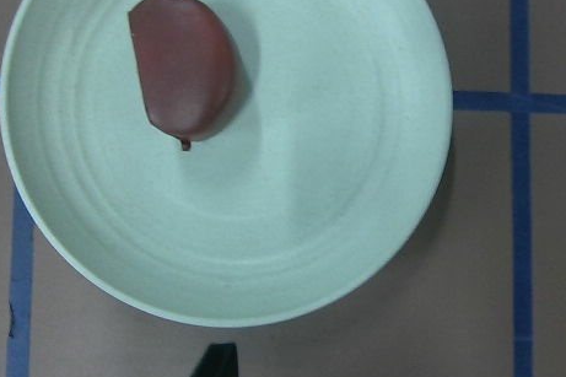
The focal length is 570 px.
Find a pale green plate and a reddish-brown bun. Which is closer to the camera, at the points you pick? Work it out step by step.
Pale green plate: at (311, 162), depth ≈ 27.6 cm
Reddish-brown bun: at (186, 80), depth ≈ 23.7 cm
Comparison: 23.7 < 27.6
Answer: reddish-brown bun
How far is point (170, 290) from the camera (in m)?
0.256
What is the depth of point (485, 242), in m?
0.283
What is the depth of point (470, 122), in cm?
28.6
